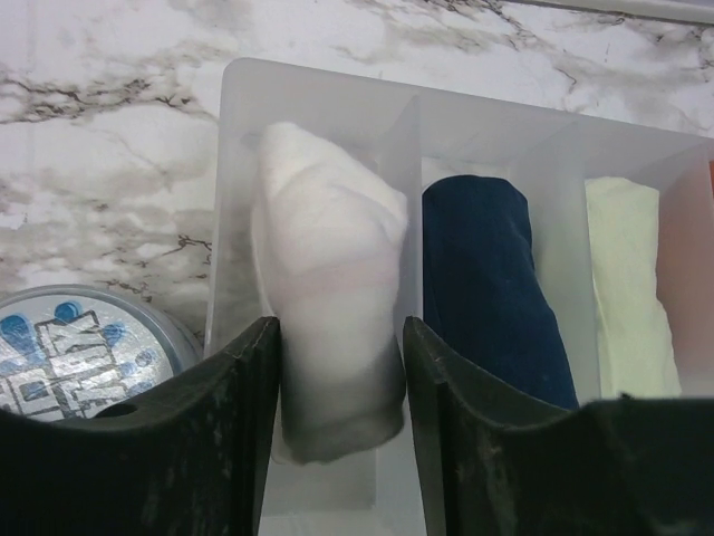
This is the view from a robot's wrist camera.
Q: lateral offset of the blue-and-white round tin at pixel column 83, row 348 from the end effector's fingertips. left 6.6 cm
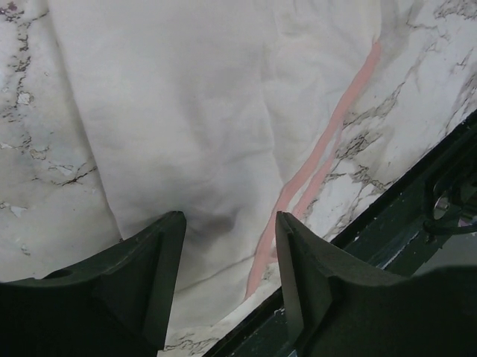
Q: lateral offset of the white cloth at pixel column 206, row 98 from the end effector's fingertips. left 1.0 cm
